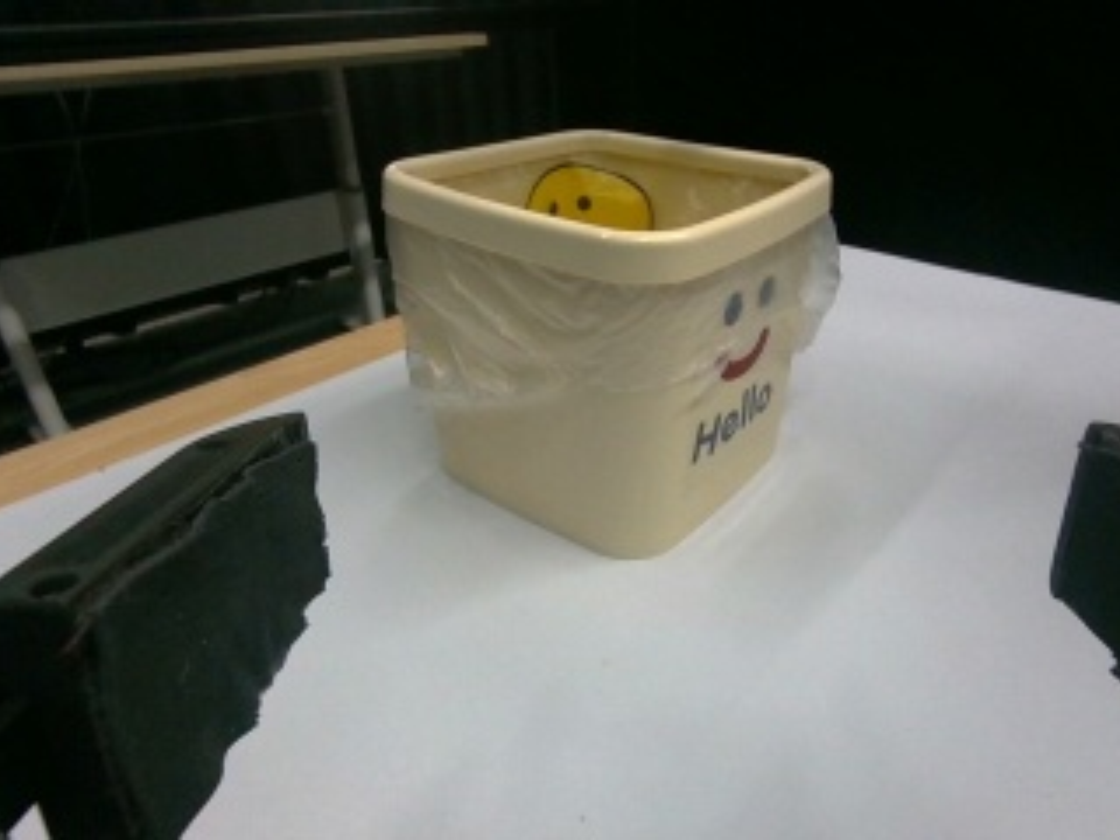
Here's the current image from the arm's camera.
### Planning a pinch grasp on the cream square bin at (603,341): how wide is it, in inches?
~7.3 in

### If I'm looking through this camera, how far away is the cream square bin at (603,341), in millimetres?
~284 mm

